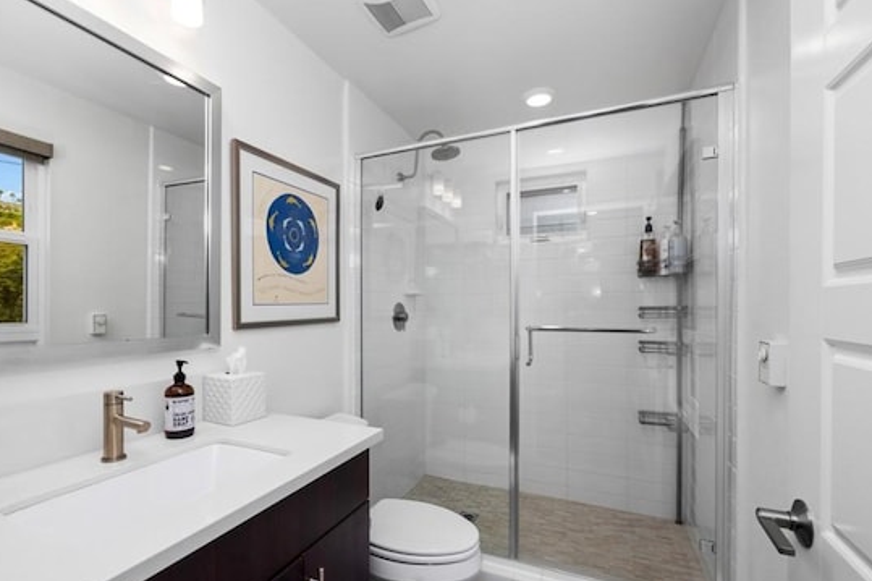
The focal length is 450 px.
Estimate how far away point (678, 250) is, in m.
2.084
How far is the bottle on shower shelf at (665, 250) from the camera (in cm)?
215.2
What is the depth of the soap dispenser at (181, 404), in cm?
124.7
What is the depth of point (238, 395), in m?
1.386
